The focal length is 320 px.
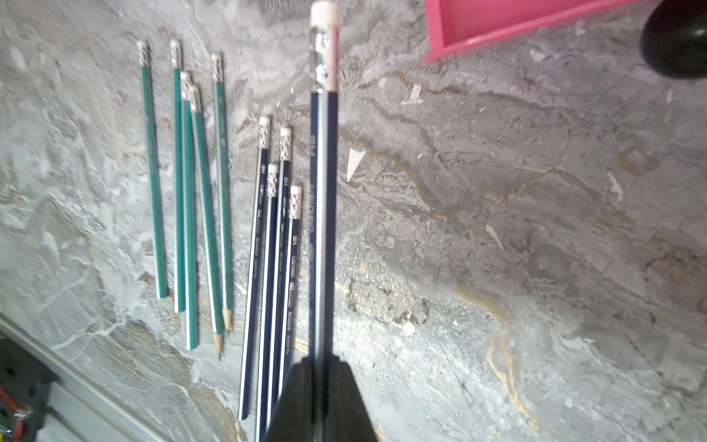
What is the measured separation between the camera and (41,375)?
25.6cm

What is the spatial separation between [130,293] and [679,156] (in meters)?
0.34

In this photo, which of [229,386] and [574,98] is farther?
[229,386]

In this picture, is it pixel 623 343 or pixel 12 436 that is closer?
pixel 623 343

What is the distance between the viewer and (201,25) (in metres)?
0.21

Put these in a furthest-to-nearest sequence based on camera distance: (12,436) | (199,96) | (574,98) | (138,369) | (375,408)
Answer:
1. (12,436)
2. (138,369)
3. (199,96)
4. (375,408)
5. (574,98)

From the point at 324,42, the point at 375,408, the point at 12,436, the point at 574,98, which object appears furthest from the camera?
the point at 12,436

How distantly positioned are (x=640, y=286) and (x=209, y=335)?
246mm

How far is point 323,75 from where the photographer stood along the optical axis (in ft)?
0.25

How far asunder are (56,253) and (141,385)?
0.14m

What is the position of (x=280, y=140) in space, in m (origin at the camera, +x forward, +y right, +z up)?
(0.200, -0.049, 0.050)

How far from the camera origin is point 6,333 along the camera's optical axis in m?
0.28

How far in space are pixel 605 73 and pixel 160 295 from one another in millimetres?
294

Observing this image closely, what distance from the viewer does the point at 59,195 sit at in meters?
0.26

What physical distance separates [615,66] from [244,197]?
8.30 inches

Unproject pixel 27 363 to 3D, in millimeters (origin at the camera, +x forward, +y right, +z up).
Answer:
(258, -288, -117)

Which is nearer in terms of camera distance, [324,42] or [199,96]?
[324,42]

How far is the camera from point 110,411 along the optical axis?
0.814 ft

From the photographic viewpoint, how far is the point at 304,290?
19.9 cm

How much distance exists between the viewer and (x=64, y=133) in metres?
0.25

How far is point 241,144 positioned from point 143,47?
0.12 m

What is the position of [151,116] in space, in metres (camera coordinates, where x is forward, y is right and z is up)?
(0.224, -0.156, 0.076)

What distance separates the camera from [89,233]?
247mm
